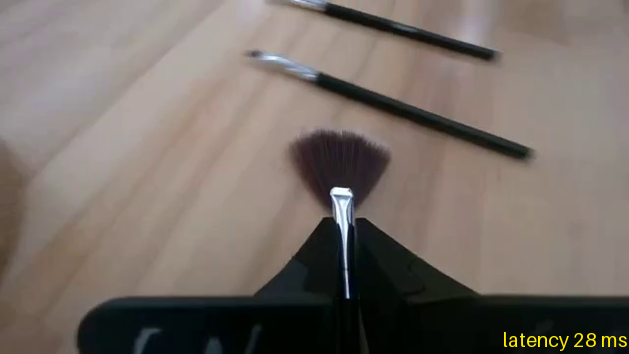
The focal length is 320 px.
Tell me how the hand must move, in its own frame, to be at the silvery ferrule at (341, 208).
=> left 0.2 centimetres, up 0.8 centimetres, forward 0.4 centimetres
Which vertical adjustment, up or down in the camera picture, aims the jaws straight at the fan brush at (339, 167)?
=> up
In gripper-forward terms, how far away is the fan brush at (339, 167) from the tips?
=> 2.0 centimetres
